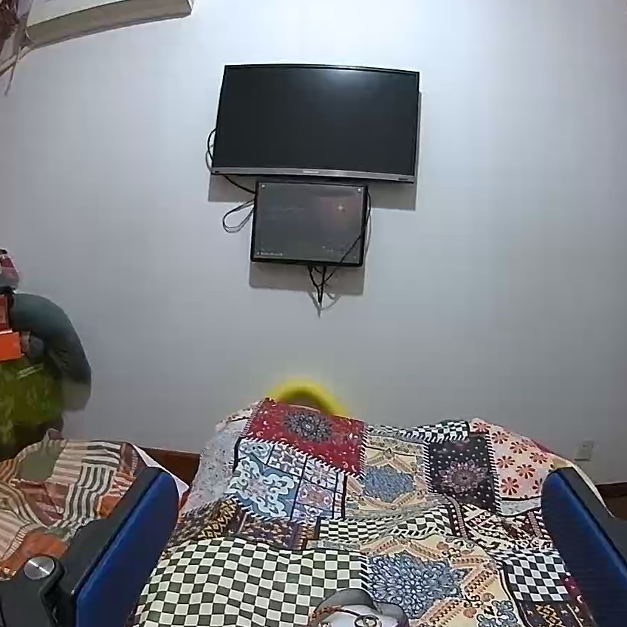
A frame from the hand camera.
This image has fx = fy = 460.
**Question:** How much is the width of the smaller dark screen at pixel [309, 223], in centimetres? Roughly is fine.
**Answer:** It measures about 40 centimetres.

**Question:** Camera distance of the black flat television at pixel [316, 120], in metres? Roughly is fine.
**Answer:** Maybe 1.47 metres.

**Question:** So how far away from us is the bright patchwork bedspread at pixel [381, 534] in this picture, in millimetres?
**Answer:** Close to 617 millimetres.

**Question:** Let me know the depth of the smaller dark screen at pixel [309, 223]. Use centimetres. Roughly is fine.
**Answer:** Looks like 153 centimetres.

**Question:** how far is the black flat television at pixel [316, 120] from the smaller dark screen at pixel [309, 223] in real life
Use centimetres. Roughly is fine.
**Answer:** Close to 38 centimetres.

